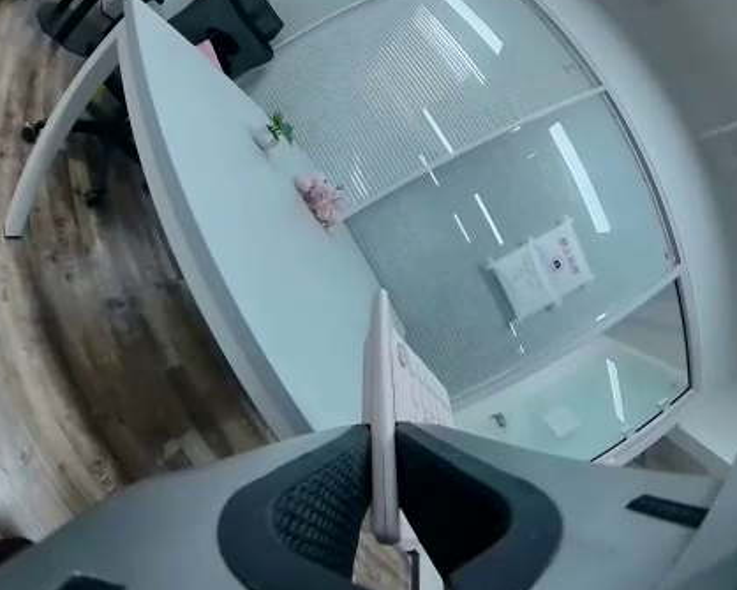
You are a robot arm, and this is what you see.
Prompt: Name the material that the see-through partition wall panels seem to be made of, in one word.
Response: Glass

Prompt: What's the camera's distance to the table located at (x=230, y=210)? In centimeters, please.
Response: 35.5 centimeters

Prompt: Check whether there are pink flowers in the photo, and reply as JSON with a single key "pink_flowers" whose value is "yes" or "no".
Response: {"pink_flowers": "yes"}

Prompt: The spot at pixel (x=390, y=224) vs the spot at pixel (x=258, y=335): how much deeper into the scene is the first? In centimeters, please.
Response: 100.6 centimeters

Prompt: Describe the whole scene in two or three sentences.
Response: A gripper with dark textured fingers is holding a pale handheld device with buttons in an office-like room. Beyond it is a white table with pink flowers and a small green plant near its far edge, next to a glass partition with a paper sign taped to it. The floor has a wood-plank look, and dark chairs are partly visible at the upper left.

